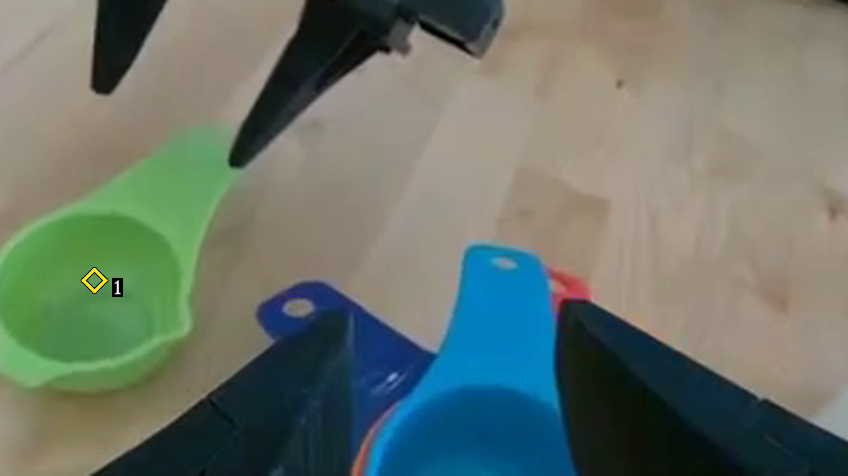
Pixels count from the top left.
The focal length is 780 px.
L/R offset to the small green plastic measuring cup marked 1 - Left: 5 inches
